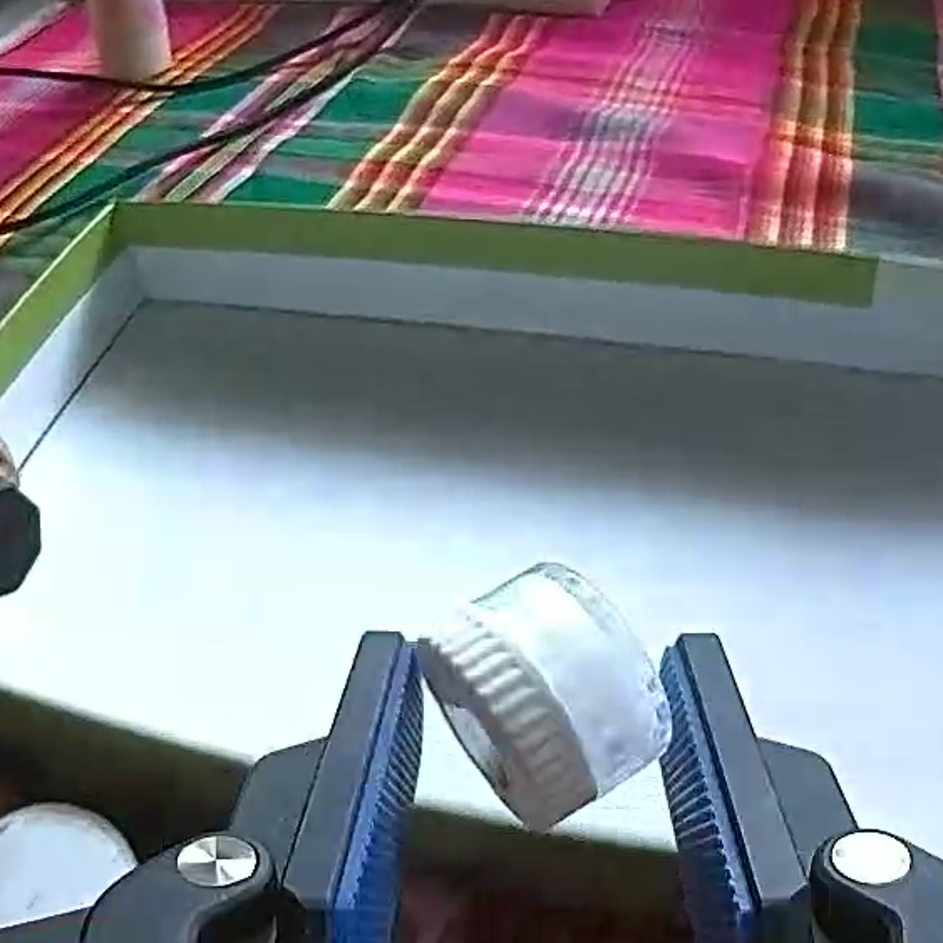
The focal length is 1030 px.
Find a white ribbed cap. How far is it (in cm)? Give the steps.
Position in the image: (540, 675)
Opposite edges: (485, 592), (611, 787)
Size in the image = √((611 - 485)² + (787 - 592)²) = 232 px
Physical size ≈ 2.5 cm
Depth = focal length × physical size / size in the image = 1030 × 2.5 / 232 = 11.1 cm
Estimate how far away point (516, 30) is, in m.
0.419
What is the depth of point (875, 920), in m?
0.071
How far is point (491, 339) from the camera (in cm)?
26.5
